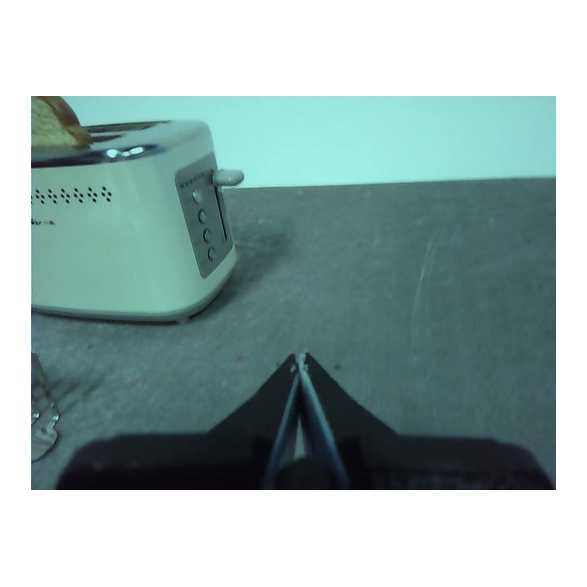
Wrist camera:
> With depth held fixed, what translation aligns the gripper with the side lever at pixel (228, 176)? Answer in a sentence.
Slide 7.2 cm left and 4.5 cm up.
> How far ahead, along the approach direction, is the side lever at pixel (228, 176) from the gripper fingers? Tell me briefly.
Something like 28.6 cm.
